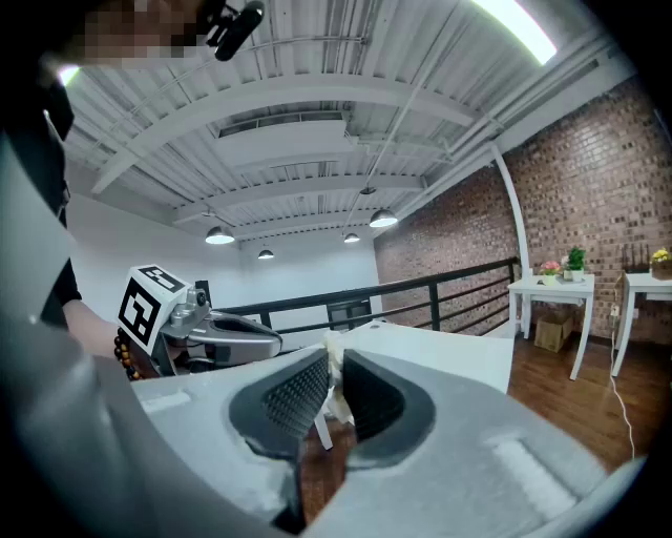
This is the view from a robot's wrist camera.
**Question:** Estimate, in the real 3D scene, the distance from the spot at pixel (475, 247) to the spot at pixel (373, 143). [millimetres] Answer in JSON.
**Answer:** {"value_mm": 2245}

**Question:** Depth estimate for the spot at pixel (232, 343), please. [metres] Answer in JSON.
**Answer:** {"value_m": 0.144}

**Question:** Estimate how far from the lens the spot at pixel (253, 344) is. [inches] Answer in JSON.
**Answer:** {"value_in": 6.2}

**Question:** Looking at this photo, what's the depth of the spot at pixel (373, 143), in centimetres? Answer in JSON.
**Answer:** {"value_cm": 169.6}

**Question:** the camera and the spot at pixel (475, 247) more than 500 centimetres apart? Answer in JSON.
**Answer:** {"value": false}

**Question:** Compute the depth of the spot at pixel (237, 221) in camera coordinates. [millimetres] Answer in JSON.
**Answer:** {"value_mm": 4039}

